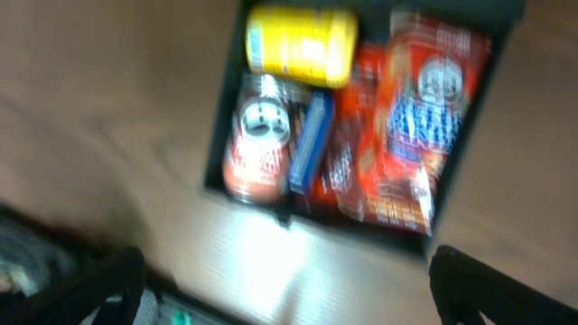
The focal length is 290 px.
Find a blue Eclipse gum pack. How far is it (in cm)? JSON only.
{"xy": [316, 130], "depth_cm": 25.1}
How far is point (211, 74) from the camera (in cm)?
32.5
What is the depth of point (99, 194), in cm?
38.6
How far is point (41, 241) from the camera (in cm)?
38.8
